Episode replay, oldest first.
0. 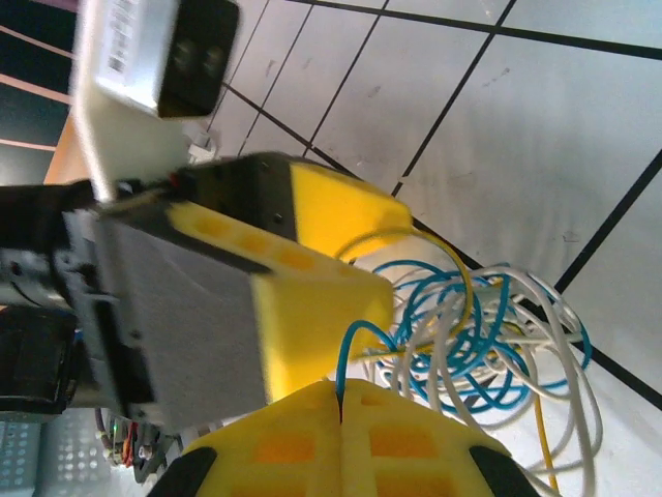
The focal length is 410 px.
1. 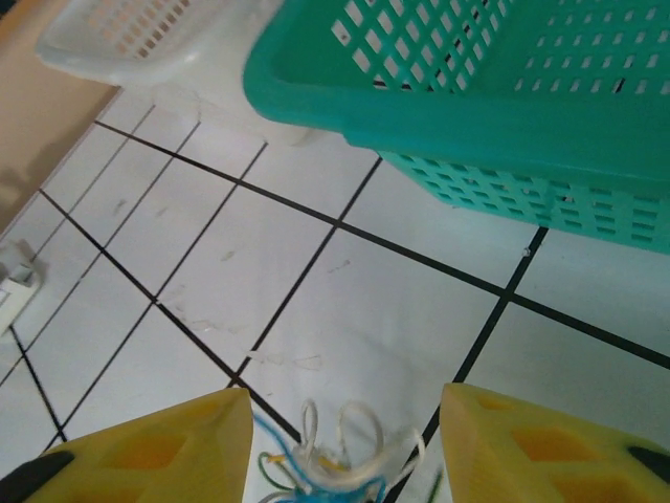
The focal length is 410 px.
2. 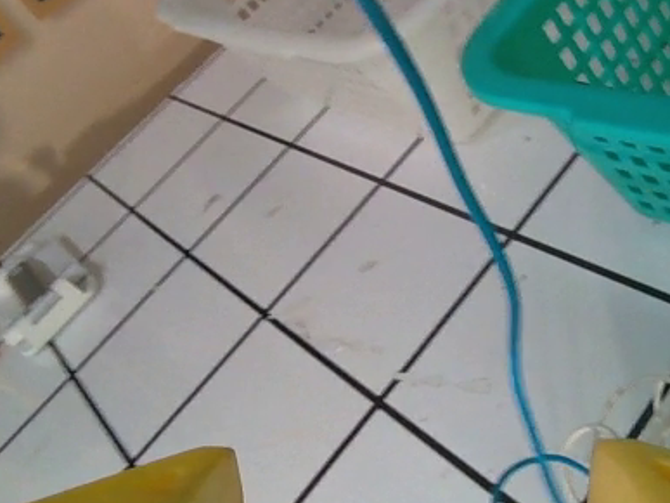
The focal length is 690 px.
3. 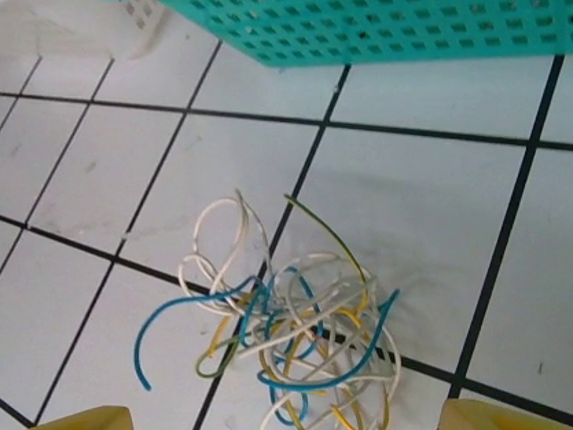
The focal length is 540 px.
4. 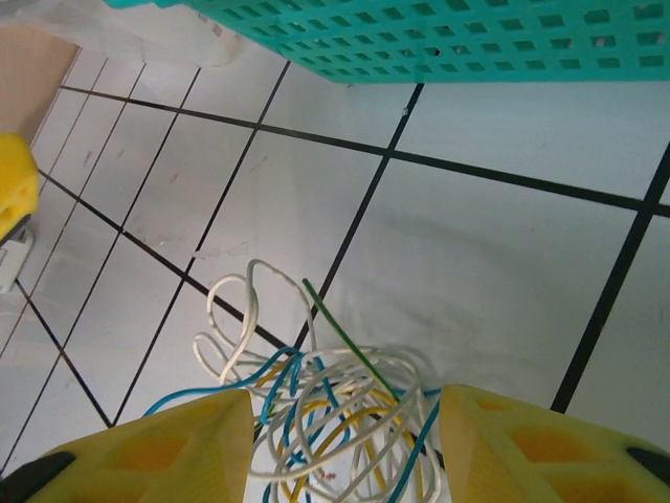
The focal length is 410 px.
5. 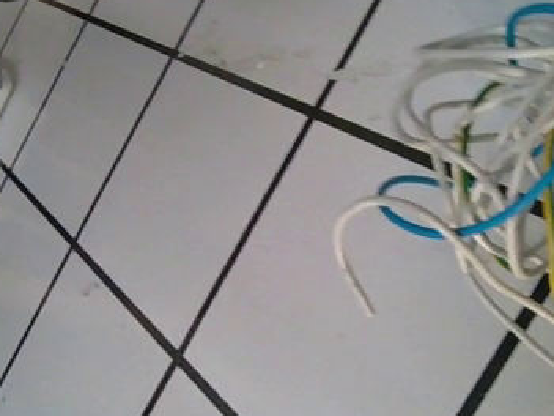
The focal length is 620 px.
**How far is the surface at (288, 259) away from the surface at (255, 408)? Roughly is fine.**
Roughly 49 mm

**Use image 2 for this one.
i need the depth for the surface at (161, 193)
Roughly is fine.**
Roughly 522 mm

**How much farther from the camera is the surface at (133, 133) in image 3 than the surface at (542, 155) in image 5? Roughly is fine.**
194 mm

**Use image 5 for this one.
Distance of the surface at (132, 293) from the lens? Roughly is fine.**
Roughly 252 mm

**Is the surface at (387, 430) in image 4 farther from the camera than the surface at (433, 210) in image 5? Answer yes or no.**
No

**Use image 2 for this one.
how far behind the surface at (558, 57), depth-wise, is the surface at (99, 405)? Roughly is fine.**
Roughly 147 mm

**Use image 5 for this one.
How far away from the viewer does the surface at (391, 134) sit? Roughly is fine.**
Roughly 195 mm

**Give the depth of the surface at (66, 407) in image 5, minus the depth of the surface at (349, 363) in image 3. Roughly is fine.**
39 mm

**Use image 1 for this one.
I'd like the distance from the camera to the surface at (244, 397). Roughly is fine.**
Roughly 89 mm

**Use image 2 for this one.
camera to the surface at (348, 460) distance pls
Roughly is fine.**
Roughly 293 mm

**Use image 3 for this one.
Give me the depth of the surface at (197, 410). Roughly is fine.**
Roughly 242 mm

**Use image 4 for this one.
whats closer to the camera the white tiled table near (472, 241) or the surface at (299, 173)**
The white tiled table near (472, 241)

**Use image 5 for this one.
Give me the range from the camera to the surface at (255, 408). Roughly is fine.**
Roughly 193 mm

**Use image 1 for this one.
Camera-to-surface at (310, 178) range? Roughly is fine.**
Roughly 262 mm

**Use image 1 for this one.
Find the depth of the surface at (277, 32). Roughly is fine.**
Roughly 145 mm

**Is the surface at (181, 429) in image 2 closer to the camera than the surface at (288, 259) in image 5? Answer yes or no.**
No

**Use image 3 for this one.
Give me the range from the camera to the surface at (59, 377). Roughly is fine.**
Roughly 290 mm

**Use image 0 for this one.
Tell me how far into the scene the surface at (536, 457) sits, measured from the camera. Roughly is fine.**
Roughly 144 mm

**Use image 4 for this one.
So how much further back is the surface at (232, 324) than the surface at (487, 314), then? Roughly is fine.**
Roughly 69 mm

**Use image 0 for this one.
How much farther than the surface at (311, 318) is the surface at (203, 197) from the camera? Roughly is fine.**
Roughly 59 mm

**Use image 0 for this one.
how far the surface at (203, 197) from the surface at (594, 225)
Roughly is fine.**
Roughly 145 mm

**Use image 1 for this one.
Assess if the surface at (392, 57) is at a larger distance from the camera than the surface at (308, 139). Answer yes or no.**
No

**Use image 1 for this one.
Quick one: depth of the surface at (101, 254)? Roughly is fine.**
Roughly 341 mm

